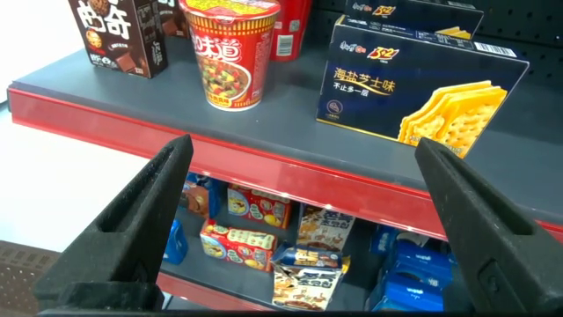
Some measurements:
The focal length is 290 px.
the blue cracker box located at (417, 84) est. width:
4.2 inches
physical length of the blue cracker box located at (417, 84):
6.2 inches
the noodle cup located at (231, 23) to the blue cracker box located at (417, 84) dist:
6.8 inches
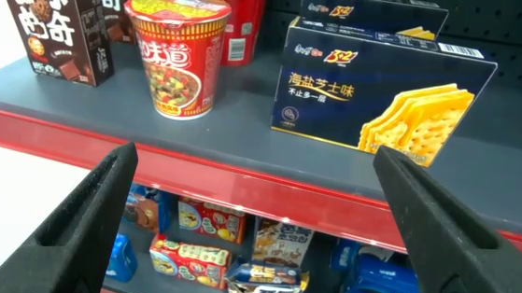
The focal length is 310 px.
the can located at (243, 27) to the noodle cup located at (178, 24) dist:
6.1 inches
